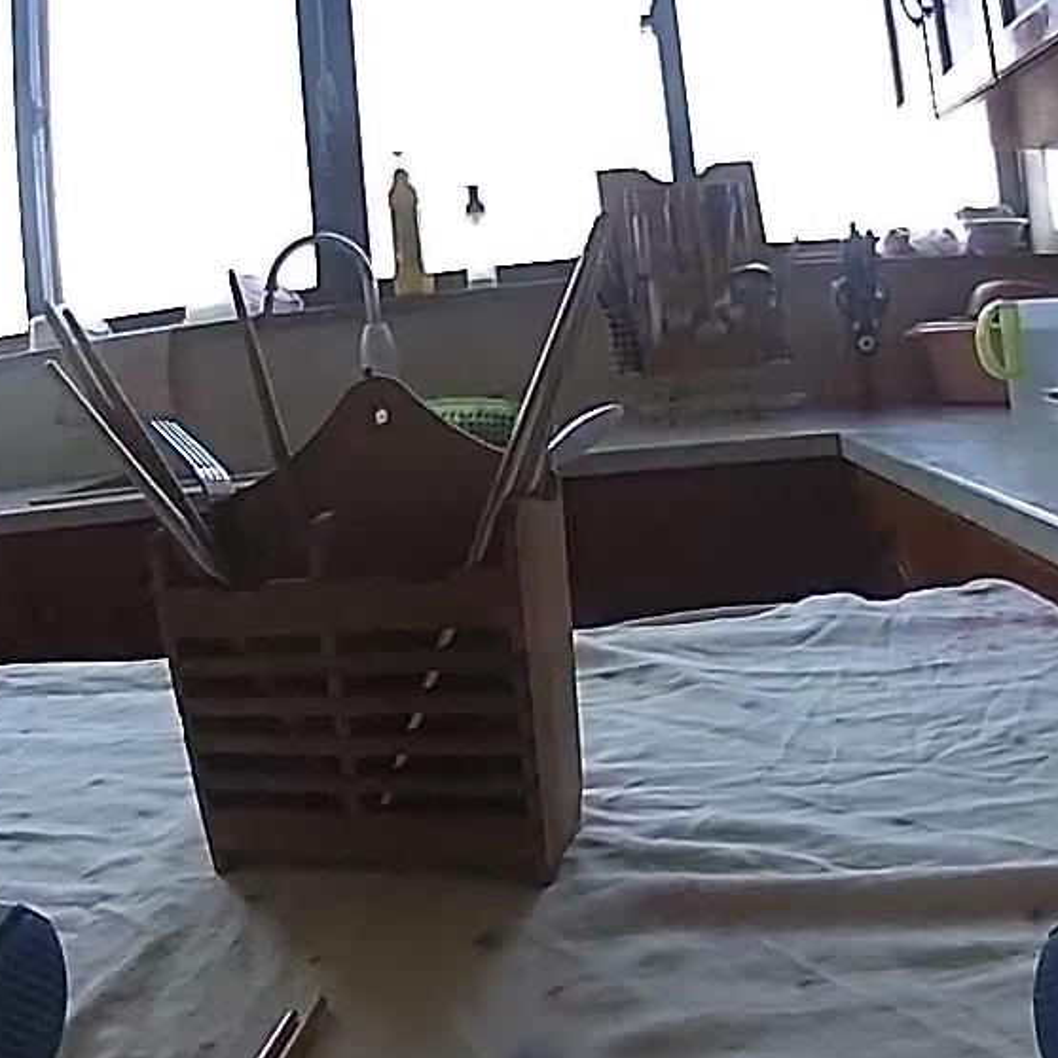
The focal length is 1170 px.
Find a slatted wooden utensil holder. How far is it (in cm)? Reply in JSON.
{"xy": [385, 706], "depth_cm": 41.2}
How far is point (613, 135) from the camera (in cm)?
210.3
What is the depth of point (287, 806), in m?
0.432
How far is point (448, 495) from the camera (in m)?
0.451
